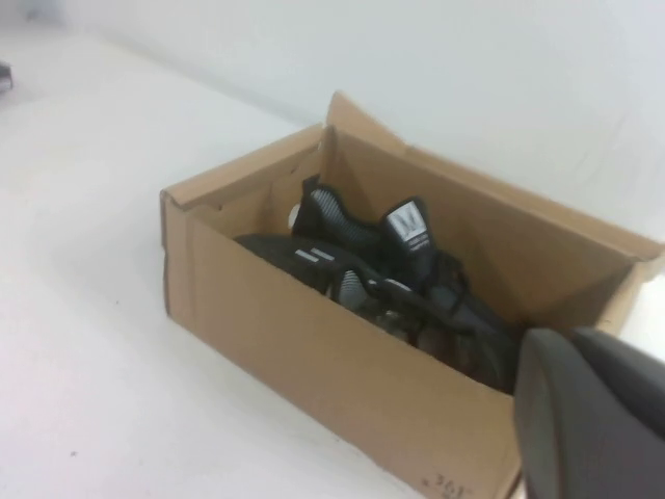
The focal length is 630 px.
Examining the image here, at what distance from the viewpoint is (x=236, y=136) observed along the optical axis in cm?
85.7

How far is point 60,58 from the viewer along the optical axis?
3.422ft

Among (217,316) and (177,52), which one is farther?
(177,52)

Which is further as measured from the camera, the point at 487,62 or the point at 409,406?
the point at 487,62

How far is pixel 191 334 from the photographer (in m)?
0.547

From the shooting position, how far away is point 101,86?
3.160 feet

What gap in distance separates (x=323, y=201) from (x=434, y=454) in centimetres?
24.3

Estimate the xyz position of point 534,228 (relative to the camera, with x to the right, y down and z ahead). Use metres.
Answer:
(0.166, -0.028, 0.514)

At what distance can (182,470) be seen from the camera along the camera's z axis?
438mm

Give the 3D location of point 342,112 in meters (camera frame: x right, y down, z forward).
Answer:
(0.012, -0.146, 0.614)

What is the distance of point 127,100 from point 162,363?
0.543m

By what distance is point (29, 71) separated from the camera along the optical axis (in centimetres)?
99.3

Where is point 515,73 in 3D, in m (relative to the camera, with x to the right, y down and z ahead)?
(0.202, -0.207, 0.693)

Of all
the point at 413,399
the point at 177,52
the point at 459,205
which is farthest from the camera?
the point at 177,52

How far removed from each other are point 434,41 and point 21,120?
1.809 feet

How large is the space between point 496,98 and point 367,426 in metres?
0.442

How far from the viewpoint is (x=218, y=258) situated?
0.469 meters

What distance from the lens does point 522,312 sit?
55.7 cm

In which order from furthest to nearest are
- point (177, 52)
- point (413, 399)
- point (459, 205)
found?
1. point (177, 52)
2. point (459, 205)
3. point (413, 399)

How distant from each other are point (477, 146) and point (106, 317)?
18.35 inches

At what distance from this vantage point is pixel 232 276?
0.468 meters

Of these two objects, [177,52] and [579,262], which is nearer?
[579,262]

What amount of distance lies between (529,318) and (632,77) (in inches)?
10.69
